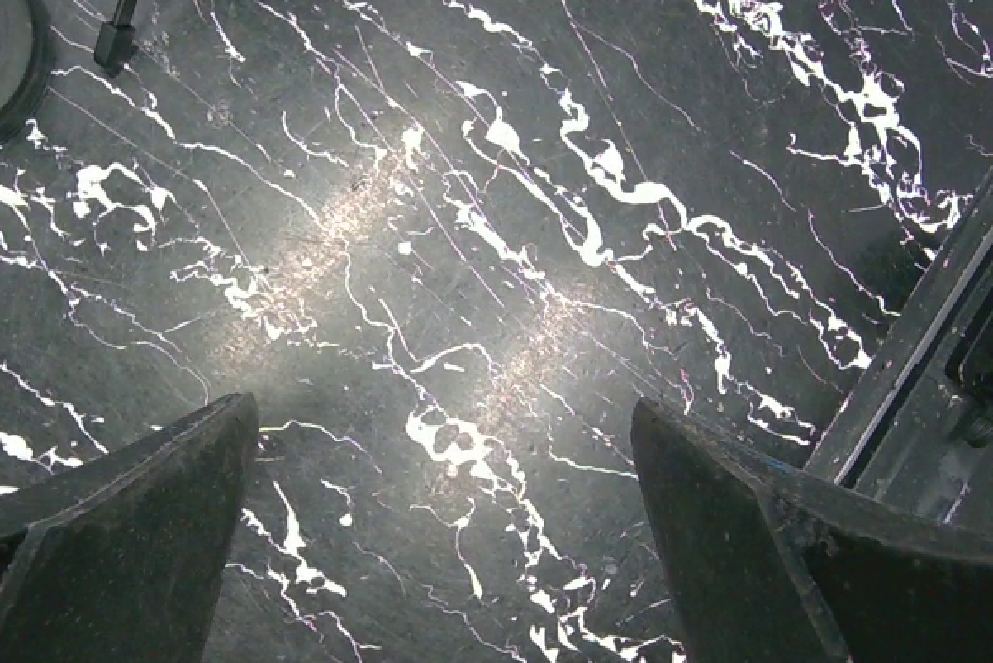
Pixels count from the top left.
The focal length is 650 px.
Input: After going 100 millimeters forward, am I still short of the tripod stand at (113, 48)?
[A] No
[B] Yes
Output: B
Input: Determine whether the tripod stand at (113, 48) is positioned to the right of the gripper in the frame.
[A] No
[B] Yes
Output: A
